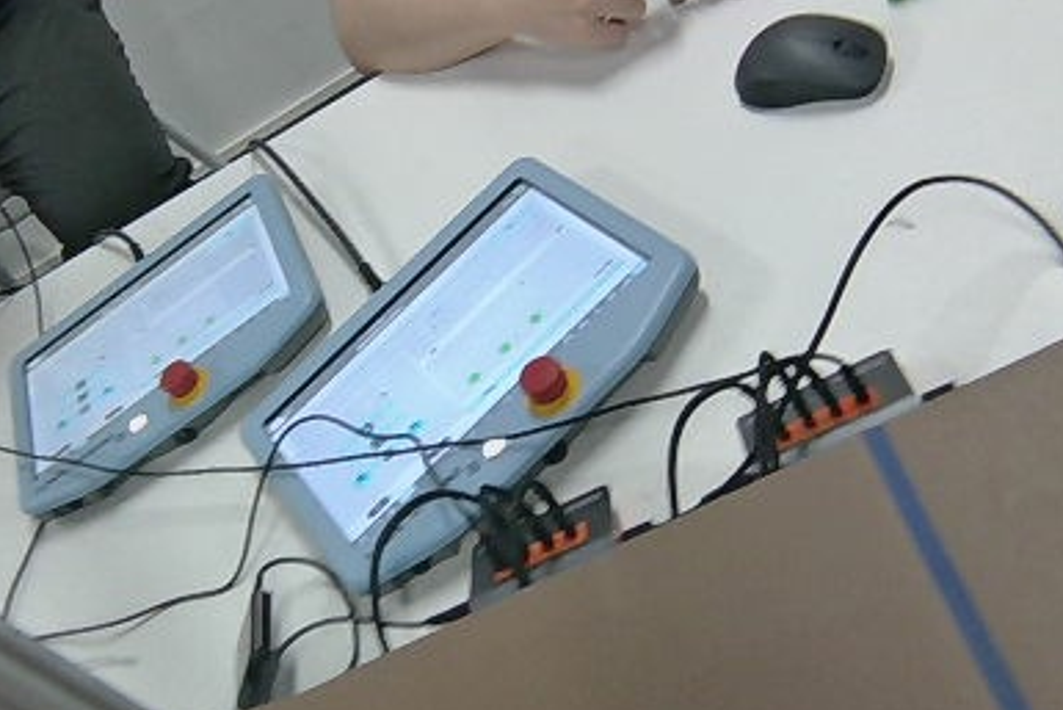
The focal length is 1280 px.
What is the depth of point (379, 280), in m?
0.968
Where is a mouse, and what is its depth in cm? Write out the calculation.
Location: (810, 59)
Edges: (739, 65), (888, 53)
Size in pixels = √((888 − 739)² + (65 − 53)²) = 149 px
Physical size ≈ 9.7 cm
Distance = focal length × physical size / size in pixels = 1280 × 9.7 / 149 = 83.3 cm
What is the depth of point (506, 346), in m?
0.825
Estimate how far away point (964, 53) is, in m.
0.816
